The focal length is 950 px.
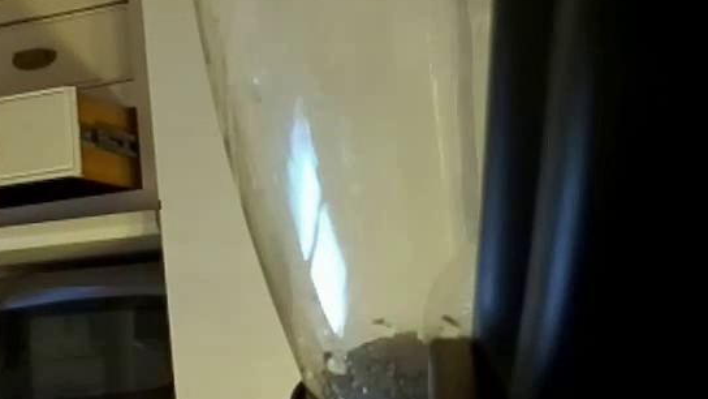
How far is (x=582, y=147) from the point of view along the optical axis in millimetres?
94

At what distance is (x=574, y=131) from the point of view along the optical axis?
0.094m

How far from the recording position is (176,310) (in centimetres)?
127.9

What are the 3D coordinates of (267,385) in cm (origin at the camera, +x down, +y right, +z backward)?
(23.8, -11.0, -121.4)

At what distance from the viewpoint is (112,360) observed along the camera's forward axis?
1.523m

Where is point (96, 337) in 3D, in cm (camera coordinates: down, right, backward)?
(22.1, -40.9, -154.1)

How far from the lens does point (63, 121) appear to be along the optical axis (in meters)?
1.283

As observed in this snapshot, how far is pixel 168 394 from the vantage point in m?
1.473

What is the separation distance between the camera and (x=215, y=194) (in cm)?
126.5

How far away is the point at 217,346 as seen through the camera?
49.16 inches

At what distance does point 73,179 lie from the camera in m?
1.340

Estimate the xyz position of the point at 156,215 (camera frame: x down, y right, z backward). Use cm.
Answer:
(2.4, -26.6, -131.7)
